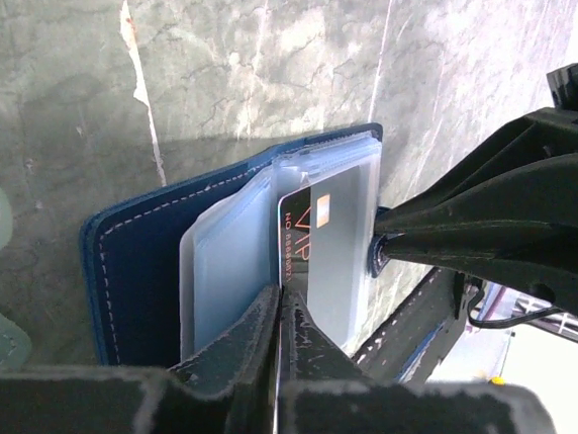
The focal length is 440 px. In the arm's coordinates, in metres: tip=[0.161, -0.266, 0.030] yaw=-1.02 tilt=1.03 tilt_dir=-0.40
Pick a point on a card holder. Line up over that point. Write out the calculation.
Card holder: at (129, 234)
Where the gripper would land: (239, 279)
Gap right in the picture: about -0.045 m
Gap up in the picture: about 0.032 m
Picture right, in the arm's axes = (cos(yaw), sin(yaw)) = (cos(-1.02), sin(-1.02)) = (0.523, -0.852)
Picture up, in the arm's axes = (-sin(yaw), cos(yaw)) = (0.852, 0.523)
Move = gap right * picture right + gap up * picture up = -0.045 * (0.523, -0.852) + 0.032 * (0.852, 0.523) = (0.004, 0.055) m
Target = tip + move = (0.161, -0.266) + (0.004, 0.055) = (0.165, -0.211) m
Length of the move = sqrt(0.004^2 + 0.055^2) = 0.055 m
Lined up before the move (within 0.02 m)? 0.055 >= 0.02, so no
